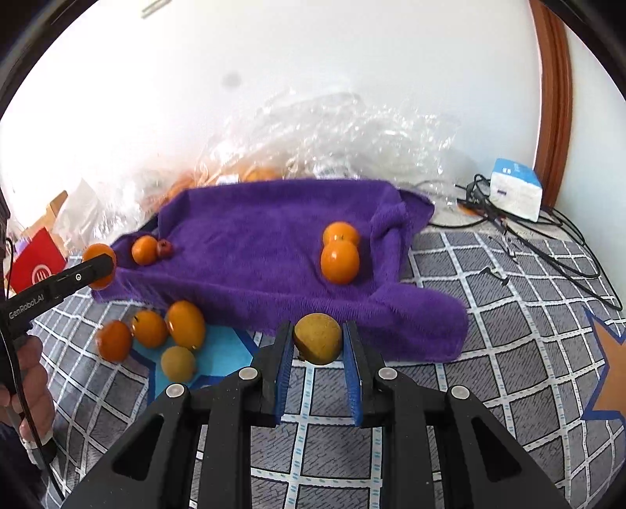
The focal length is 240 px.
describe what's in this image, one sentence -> A black two-jaw gripper holds a brownish round fruit over a grey checked cloth, with a purple towel, several small orange fruits, clear plastic bags and black cables behind it.
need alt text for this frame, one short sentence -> Robot gripper holding a small round fruit in front of a purple towel with orange fruits on it.
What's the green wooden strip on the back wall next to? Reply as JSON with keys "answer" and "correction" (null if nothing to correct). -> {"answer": "it runs down the wall behind the blue and white box", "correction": "the strip is brown, not green"}
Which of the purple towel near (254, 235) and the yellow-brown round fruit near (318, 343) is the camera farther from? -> When the purple towel near (254, 235) and the yellow-brown round fruit near (318, 343) are compared by camera distance, the farther is the purple towel.
